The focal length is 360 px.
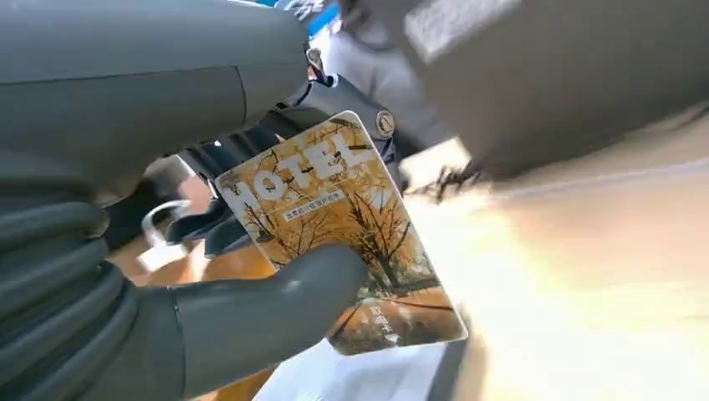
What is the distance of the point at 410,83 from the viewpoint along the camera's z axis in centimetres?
70.9

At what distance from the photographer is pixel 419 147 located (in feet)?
2.466

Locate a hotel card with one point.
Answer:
[335,225]
